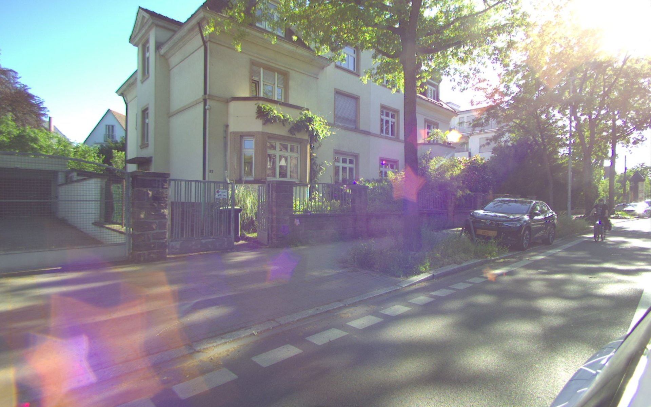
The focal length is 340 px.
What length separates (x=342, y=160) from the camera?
20.2m

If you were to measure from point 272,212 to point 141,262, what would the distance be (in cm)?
352

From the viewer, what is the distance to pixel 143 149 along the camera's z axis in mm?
17009

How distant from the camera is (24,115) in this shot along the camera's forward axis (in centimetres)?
3626

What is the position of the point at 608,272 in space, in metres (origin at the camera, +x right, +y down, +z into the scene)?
(6.15, 1.50, 7.21)

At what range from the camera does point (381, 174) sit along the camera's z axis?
20.7 m

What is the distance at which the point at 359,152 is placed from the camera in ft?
63.0

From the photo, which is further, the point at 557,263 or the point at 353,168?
the point at 353,168

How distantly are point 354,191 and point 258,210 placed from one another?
3311 mm

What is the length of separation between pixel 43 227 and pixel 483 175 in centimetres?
2423

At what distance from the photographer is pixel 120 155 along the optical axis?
24682 millimetres

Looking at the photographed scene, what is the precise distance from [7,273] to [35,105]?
141 ft

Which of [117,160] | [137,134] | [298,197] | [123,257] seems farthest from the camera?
[117,160]

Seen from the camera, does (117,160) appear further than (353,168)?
Yes

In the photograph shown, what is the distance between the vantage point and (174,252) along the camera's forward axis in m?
7.53

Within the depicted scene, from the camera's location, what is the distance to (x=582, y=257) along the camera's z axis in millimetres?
9032

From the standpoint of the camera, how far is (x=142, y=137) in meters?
17.3

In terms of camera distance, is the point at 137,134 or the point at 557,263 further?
the point at 137,134

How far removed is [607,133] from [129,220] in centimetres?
4196

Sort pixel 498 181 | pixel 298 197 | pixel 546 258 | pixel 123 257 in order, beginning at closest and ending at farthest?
pixel 123 257, pixel 546 258, pixel 298 197, pixel 498 181

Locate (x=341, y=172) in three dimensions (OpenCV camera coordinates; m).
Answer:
(1.14, -1.43, 18.52)

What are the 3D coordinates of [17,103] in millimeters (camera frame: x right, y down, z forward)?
(-32395, -9886, 35888)

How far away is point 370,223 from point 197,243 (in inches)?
245
